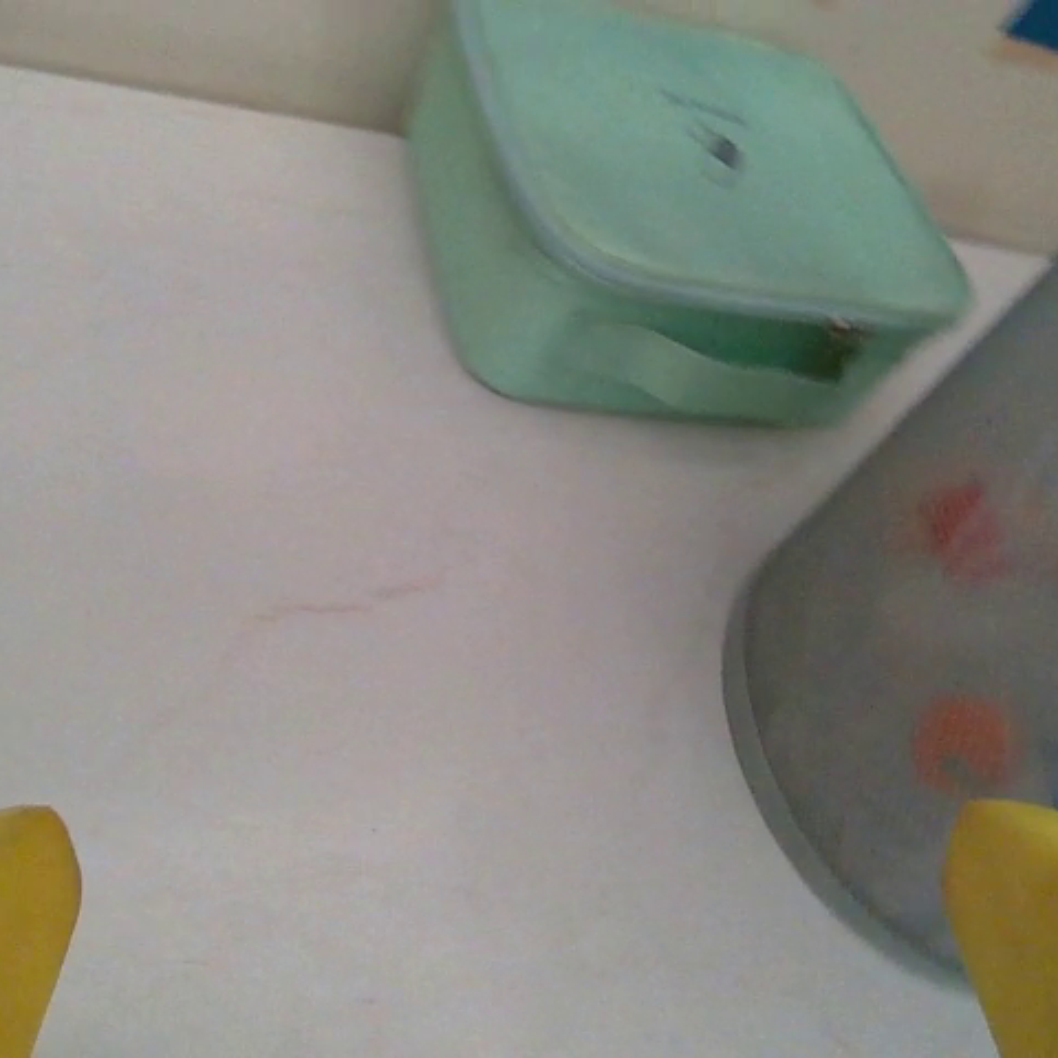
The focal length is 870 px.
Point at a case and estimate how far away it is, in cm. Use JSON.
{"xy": [668, 245], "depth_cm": 36.3}
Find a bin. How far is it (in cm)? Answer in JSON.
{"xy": [1021, 640], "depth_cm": 26.6}
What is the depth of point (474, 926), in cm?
28.0
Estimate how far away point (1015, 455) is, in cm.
26.7
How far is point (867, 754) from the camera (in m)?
0.31
